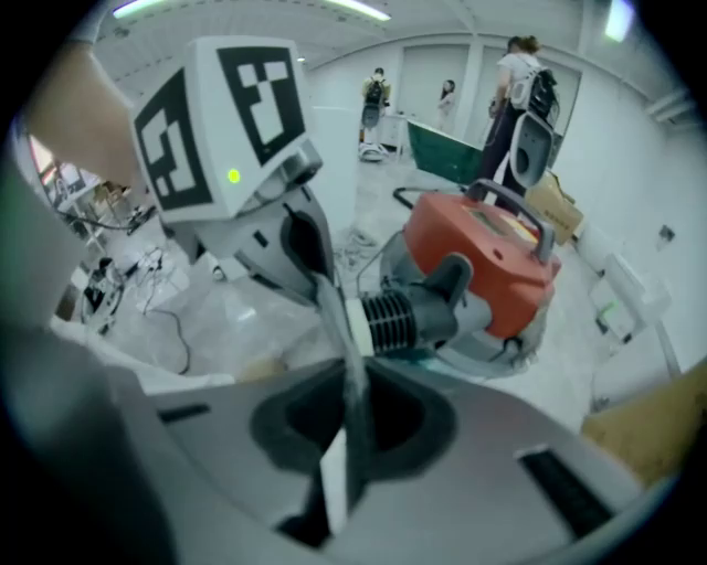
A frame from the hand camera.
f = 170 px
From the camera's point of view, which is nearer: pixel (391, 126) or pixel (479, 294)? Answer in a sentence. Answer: It's pixel (479, 294).
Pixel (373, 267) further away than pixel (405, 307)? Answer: yep
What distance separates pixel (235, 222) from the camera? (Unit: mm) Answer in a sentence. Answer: It's about 76 mm away.
